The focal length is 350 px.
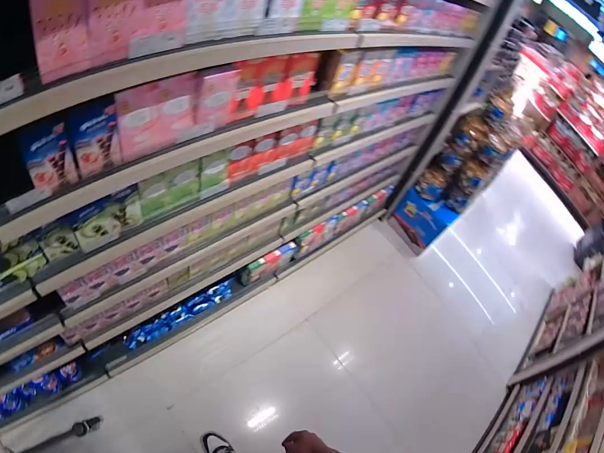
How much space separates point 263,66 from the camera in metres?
0.705

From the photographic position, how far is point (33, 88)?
1.253 ft

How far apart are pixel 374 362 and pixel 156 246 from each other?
1090 mm

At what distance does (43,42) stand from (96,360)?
1134 millimetres

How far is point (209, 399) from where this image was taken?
49.86 inches

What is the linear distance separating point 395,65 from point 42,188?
3.386 feet

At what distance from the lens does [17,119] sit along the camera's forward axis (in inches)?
13.78

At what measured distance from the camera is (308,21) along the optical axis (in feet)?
2.141

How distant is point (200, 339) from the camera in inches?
53.19

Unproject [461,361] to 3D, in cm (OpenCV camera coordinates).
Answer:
(89.6, 71.4, 166.9)

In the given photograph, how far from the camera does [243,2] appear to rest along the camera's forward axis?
0.517m

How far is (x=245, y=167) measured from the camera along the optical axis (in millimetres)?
924

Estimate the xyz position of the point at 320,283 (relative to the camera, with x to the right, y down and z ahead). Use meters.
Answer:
(0.087, 0.264, 1.605)

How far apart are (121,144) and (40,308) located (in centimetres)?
53.4

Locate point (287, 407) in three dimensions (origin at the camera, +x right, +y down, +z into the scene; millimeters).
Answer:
(-42, 774, 1358)

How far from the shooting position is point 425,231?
74.61 inches
